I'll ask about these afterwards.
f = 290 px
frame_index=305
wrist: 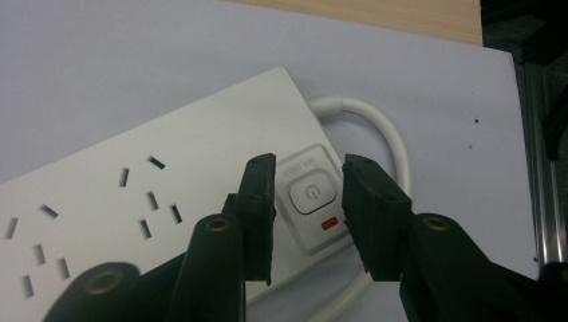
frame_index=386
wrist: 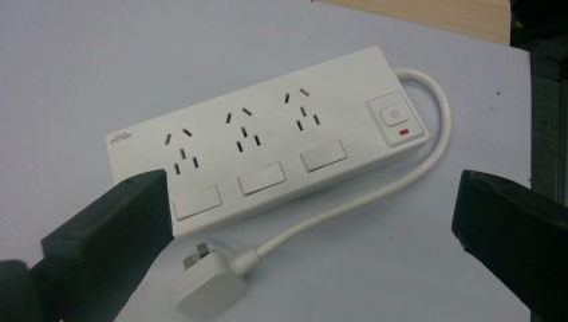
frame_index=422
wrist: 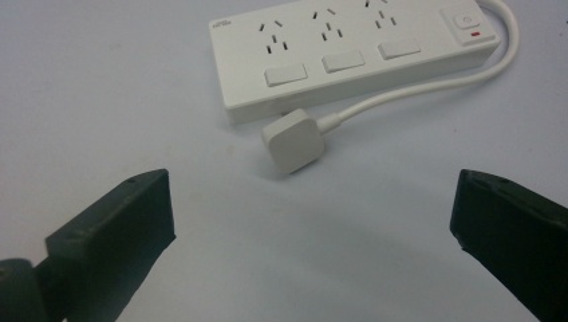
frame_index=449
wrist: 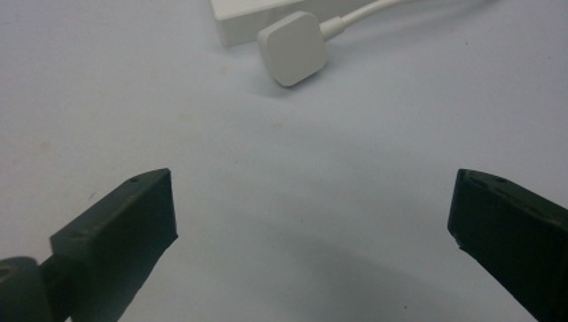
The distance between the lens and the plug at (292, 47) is 17.2 cm.
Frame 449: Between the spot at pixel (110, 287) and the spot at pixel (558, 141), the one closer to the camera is the spot at pixel (110, 287).
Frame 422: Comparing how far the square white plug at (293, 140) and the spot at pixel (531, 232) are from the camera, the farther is the square white plug at (293, 140).
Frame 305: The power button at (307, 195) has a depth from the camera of 11.5 cm.
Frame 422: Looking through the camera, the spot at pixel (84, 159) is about 22.4 cm away.
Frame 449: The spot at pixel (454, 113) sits 18.1 cm from the camera.
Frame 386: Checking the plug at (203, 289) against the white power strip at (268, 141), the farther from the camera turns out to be the white power strip.
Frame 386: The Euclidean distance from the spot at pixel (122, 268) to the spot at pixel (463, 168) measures 23.0 cm.
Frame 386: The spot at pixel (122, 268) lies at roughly 6.8 cm from the camera.
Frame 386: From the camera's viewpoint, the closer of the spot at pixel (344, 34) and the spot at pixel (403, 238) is the spot at pixel (403, 238).
